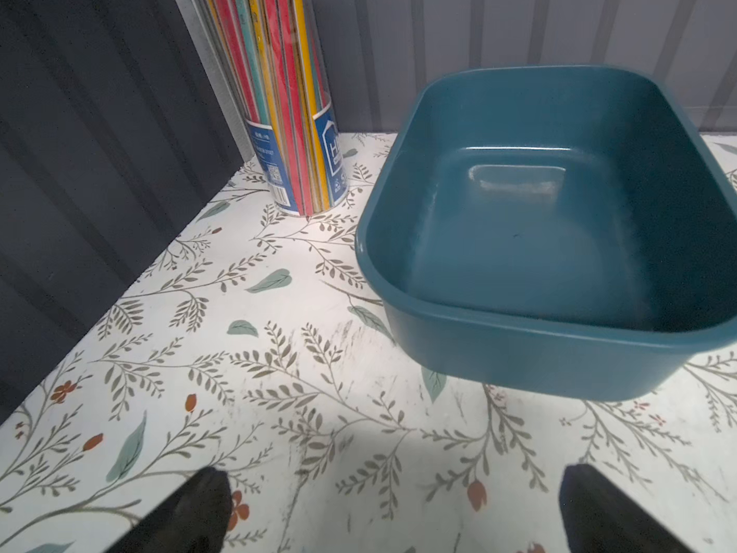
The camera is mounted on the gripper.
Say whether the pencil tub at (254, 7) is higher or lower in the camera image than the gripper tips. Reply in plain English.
The pencil tub at (254, 7) is higher in the camera image.
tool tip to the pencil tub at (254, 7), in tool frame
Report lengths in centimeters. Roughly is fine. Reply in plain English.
The displacement from the fingertips to the pencil tub at (254, 7) in the end-effector frame is 8 cm left, 13 cm up and 19 cm forward.
